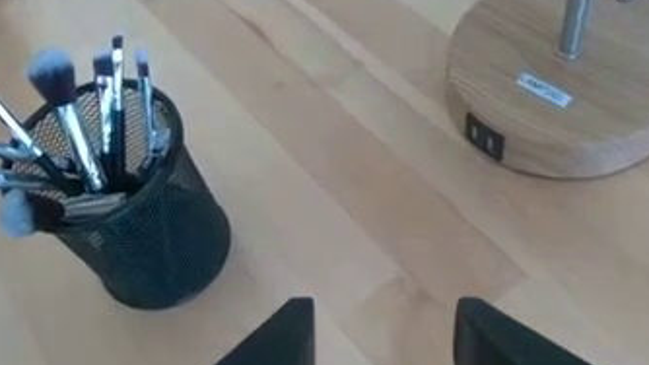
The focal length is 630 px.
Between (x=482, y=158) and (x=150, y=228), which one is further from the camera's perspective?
(x=482, y=158)

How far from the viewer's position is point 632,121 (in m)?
0.34

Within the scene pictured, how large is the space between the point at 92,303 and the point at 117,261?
7.4 cm

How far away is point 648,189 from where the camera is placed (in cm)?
35.4

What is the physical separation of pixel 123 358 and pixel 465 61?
26.5 centimetres

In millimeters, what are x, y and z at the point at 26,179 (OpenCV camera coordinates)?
(-136, -1, 289)

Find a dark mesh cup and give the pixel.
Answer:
[158, 230]

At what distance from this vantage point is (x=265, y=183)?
40.2 cm

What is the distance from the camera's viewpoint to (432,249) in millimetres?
356

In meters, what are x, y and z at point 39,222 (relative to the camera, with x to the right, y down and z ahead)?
(-0.120, 0.017, 0.266)

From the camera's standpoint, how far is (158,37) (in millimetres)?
501

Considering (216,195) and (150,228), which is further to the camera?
(216,195)

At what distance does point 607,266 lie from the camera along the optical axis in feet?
1.09

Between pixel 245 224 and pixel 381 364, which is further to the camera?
pixel 245 224

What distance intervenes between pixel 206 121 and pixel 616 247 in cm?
27.1

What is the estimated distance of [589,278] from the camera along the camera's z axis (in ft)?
1.08

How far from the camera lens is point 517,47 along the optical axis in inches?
15.25

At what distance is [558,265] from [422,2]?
0.753 ft
